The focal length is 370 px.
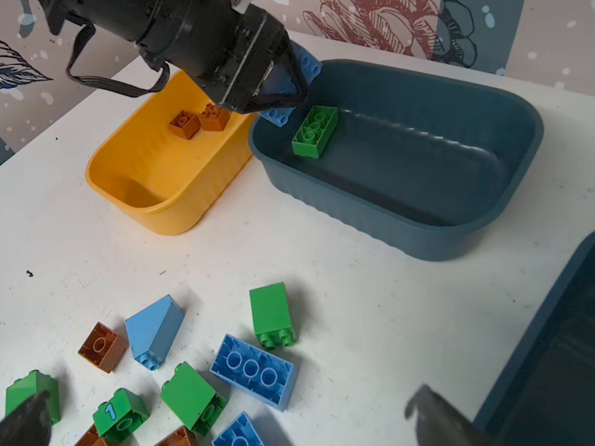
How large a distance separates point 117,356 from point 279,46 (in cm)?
29.8

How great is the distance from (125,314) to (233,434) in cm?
16.8

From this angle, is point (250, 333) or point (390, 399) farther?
point (250, 333)

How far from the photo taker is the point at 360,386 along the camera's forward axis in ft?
1.006

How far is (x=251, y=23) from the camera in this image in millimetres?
238

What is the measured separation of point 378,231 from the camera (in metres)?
0.350

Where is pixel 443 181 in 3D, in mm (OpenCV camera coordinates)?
(141, -41, 396)

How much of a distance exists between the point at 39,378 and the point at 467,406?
1.176 ft

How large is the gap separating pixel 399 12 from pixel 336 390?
448 millimetres

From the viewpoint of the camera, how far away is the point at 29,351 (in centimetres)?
36.1

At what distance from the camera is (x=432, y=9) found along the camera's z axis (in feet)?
1.581

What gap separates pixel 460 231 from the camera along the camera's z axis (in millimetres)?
292

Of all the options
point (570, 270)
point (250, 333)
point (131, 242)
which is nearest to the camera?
point (570, 270)

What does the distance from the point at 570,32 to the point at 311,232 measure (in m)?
0.327

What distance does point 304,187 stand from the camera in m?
0.367

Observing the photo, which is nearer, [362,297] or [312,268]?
[362,297]

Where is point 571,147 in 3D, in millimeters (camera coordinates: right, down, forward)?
(255, -70, 398)

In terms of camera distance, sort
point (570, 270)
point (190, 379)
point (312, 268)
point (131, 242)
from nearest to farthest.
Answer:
point (570, 270) → point (190, 379) → point (312, 268) → point (131, 242)

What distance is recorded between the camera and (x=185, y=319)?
1.173ft

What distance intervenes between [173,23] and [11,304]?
0.390m

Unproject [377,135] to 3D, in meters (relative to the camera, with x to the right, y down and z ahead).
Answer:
(0.088, -0.096, 0.443)

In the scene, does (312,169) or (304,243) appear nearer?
(304,243)

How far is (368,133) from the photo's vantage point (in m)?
0.447
